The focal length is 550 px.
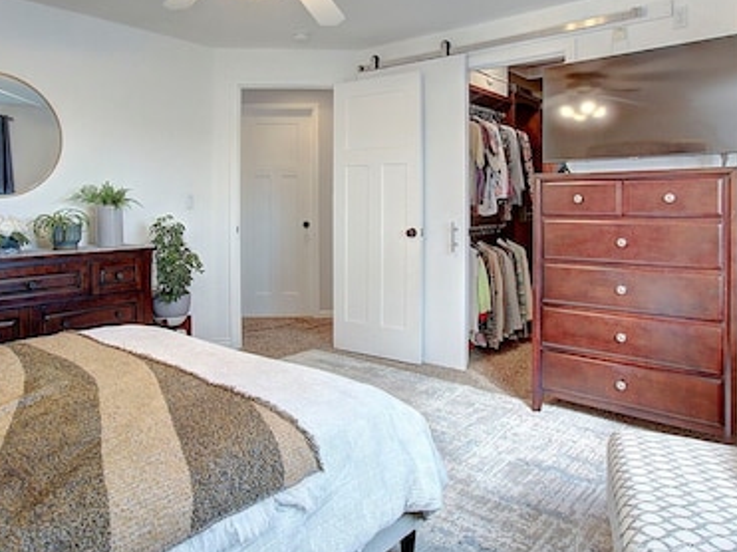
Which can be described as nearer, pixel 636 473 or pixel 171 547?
pixel 171 547

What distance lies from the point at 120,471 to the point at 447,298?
303cm

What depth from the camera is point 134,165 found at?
3776 mm

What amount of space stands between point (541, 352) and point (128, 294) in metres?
2.42

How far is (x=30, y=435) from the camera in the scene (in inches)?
49.5

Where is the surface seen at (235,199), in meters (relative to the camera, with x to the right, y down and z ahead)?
(-1.06, -0.62, 4.32)

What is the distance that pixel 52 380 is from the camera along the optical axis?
1631 millimetres

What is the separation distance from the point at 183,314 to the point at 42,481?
2849 mm

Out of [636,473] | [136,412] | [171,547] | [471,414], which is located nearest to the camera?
[171,547]

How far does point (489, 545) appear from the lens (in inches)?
77.8

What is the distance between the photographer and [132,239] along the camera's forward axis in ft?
12.6

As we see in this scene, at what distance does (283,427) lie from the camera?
1.40 m

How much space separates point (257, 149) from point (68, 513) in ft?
17.0

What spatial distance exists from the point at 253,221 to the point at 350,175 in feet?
6.56

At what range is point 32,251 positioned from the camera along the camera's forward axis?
118 inches

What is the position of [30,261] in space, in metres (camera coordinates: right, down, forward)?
(-1.77, -0.08, 2.85)

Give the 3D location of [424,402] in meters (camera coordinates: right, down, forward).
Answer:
(0.32, 0.71, 3.29)

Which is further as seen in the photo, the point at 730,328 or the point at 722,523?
the point at 730,328

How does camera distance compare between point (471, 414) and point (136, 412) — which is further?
point (471, 414)

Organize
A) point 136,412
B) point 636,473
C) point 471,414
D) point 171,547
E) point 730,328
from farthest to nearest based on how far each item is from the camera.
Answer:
point 471,414, point 730,328, point 636,473, point 136,412, point 171,547

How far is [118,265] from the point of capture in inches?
128

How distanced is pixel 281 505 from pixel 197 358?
2.48ft

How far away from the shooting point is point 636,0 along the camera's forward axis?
3.06 m
